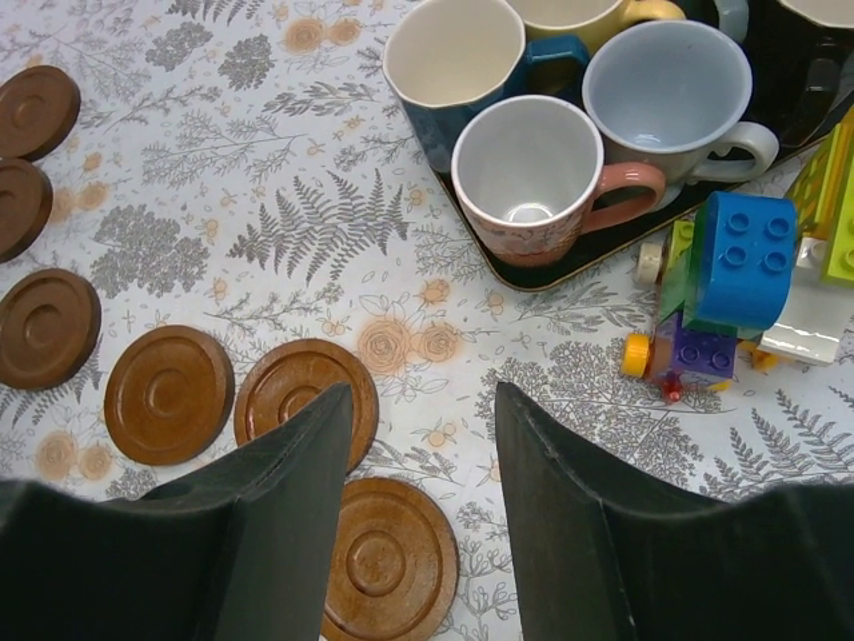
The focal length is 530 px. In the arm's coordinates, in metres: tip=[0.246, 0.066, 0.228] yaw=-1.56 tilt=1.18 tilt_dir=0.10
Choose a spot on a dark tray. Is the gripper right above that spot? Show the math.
Dark tray: pixel (597, 246)
Where the gripper would land: (500, 447)
Gap right in the picture ≈ 0.071 m
Gap up in the picture ≈ 0.126 m
Picture right, in the arm's axes = (cos(yaw), sin(yaw)) = (cos(-1.56), sin(-1.56)) = (0.011, -1.000)
Picture up, in the arm's axes = (-sin(yaw), cos(yaw)) = (1.000, 0.011)
Move = gap right × picture right + gap up × picture up = 0.071 × (0.011, -1.000) + 0.126 × (1.000, 0.011) = (0.127, -0.070) m
Goal = tip + move = (0.246, 0.066) + (0.127, -0.070) = (0.373, -0.004) m
Distance to move = √(0.127² + (-0.070)²) = 0.145 m
Lined up (within 0.02 m)? 0.145 ≥ 0.02, so no
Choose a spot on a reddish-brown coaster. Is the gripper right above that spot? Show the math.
Reddish-brown coaster: pixel (170, 387)
Where the gripper would land: (500, 447)
Gap right in the picture ≈ -0.254 m
Gap up in the picture ≈ 0.049 m
Picture right, in the arm's axes = (cos(yaw), sin(yaw)) = (cos(-1.56), sin(-1.56)) = (0.011, -1.000)
Picture up, in the arm's axes = (-sin(yaw), cos(yaw)) = (1.000, 0.011)
Move = gap right × picture right + gap up × picture up = -0.254 × (0.011, -1.000) + 0.049 × (1.000, 0.011) = (0.046, 0.255) m
Goal = tip + move = (0.246, 0.066) + (0.046, 0.255) = (0.292, 0.321) m
Distance to move = √(0.046² + 0.255²) = 0.259 m
Lined up (within 0.02 m)? 0.259 ≥ 0.02, so no
